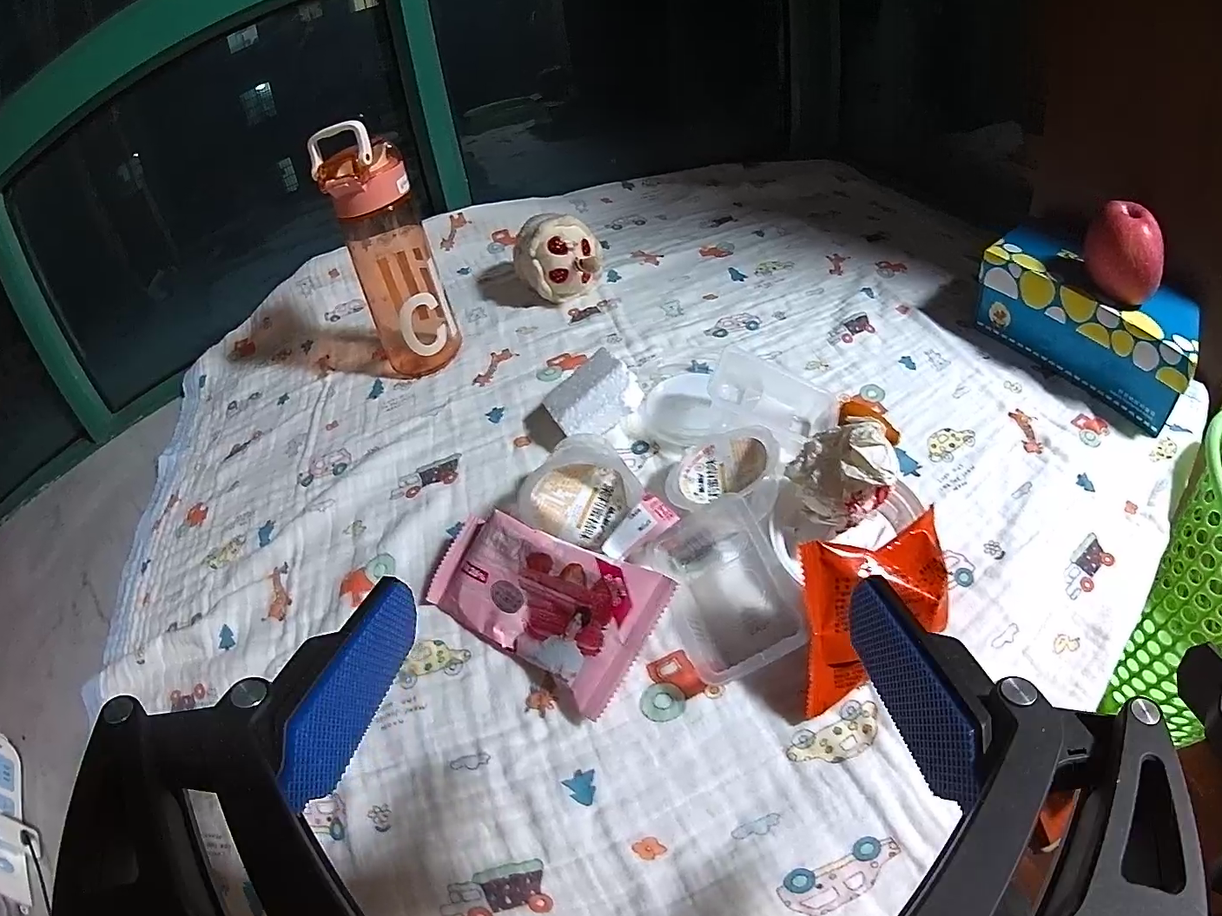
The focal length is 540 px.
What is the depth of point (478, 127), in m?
0.580
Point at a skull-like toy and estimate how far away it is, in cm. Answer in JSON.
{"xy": [558, 261], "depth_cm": 48.6}
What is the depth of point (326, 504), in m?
0.351
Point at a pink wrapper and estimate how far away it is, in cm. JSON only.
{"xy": [577, 614], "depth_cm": 25.3}
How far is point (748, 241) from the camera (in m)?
0.593
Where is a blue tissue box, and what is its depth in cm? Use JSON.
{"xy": [1040, 304], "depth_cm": 34.4}
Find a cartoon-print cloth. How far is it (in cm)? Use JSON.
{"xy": [697, 826], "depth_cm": 18.9}
